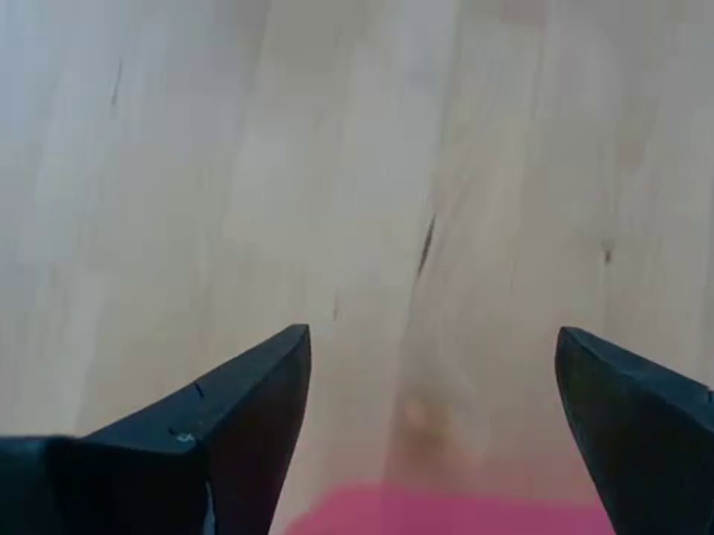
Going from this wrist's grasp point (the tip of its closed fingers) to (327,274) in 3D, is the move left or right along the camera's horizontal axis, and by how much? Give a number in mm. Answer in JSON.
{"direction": "left", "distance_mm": 30}

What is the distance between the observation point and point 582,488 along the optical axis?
214mm

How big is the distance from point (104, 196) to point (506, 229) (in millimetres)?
194

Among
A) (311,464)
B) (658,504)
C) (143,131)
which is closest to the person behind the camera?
(658,504)

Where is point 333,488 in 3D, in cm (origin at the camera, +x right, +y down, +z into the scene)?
(-1.0, 10.0, 21.6)

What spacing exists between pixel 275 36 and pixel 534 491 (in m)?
0.25

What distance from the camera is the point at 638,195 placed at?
23.3 cm

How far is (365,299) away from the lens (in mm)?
228

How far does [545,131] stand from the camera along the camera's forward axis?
0.783 feet

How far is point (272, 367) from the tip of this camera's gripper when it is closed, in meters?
0.04

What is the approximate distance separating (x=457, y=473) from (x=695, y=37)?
257mm

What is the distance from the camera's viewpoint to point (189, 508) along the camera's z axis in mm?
62

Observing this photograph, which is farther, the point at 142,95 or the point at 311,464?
the point at 142,95

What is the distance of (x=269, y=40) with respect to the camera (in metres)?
0.25

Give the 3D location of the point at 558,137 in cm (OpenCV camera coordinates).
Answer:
(10.2, -6.6, 23.8)

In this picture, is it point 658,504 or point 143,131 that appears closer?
point 658,504

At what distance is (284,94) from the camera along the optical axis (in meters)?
0.24

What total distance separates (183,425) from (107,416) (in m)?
0.18

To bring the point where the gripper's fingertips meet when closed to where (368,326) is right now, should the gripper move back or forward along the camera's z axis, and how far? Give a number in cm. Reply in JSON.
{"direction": "forward", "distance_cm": 11.8}

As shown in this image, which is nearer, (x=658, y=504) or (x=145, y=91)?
(x=658, y=504)

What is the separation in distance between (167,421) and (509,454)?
0.621ft

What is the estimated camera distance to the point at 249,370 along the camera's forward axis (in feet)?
0.28

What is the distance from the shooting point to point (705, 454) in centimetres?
6.1

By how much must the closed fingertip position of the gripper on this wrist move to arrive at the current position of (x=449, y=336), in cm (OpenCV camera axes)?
(2.7, 1.2, 11.6)

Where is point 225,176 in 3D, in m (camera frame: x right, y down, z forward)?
(-0.063, -0.044, 0.237)

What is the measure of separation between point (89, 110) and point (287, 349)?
0.685 feet

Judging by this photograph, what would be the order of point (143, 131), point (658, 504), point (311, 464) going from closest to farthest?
point (658, 504) → point (311, 464) → point (143, 131)
